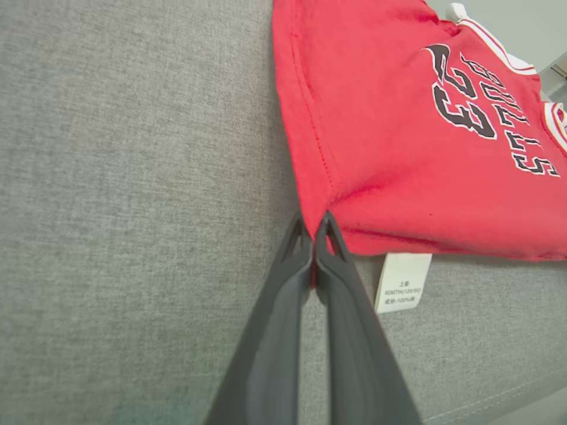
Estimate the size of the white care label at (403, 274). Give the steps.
Actual size ~ 3.0 cm
Edges: (394, 311), (409, 253)
Apparent size = sqrt((409 - 394)**2 + (311 - 253)**2) = 60 px
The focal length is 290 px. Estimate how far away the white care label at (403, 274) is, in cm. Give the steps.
Distance from the camera = focal length * actual size / apparent size = 290 * 3.0 / 60 = 14.5 cm
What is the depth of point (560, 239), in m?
0.193
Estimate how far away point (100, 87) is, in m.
0.114
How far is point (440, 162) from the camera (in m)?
0.190
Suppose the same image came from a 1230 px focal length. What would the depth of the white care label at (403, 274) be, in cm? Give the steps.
Distance from the camera = focal length * actual size / apparent size = 1230 * 3.0 / 60 = 61.5 cm
